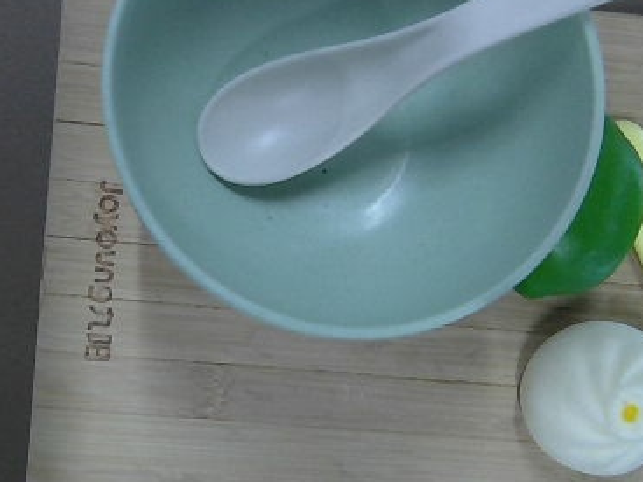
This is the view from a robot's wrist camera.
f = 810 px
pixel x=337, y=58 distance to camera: 25.2cm
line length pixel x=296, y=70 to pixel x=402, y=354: 12.8cm
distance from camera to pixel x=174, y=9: 23.3cm
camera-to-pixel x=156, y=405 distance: 31.3cm
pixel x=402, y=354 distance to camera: 32.5cm
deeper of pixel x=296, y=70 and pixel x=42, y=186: Pixel x=42, y=186
